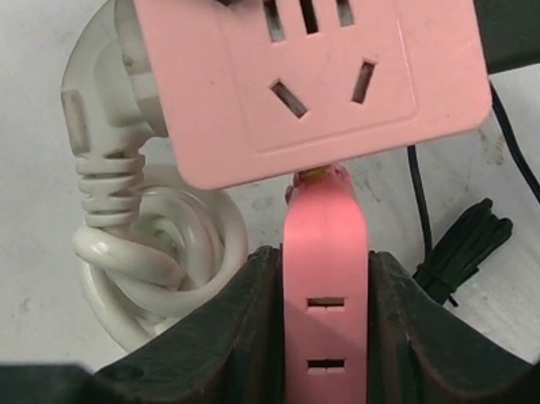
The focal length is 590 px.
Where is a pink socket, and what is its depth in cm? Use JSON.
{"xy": [326, 231], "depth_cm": 11.3}
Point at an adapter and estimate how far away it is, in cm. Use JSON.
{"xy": [322, 73], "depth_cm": 10.4}
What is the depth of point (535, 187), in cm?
24.7
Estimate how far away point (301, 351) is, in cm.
11.6
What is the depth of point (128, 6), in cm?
12.1
